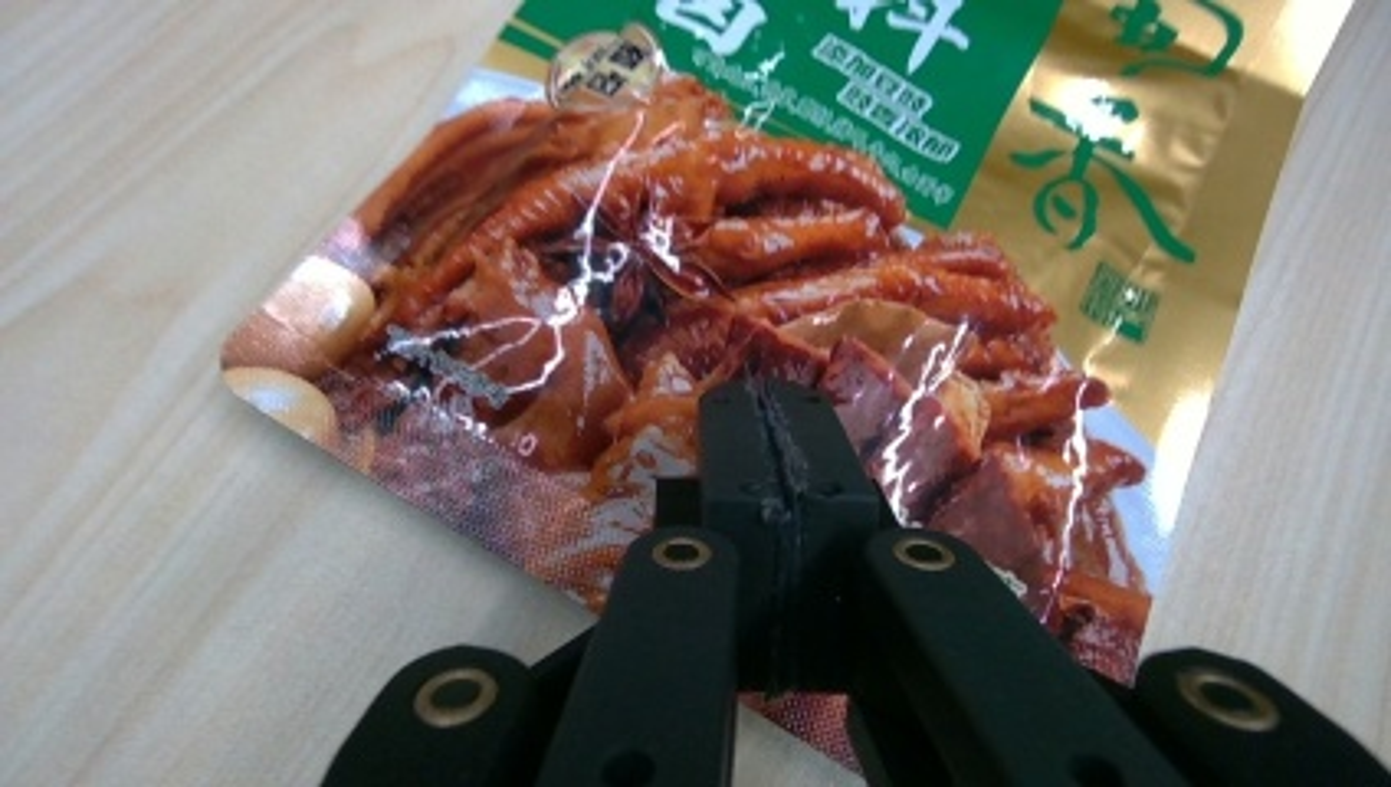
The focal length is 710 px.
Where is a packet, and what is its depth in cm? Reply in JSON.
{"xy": [907, 204], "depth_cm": 14.3}
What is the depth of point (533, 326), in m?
0.128
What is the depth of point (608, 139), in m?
0.141
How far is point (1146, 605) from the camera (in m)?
0.122
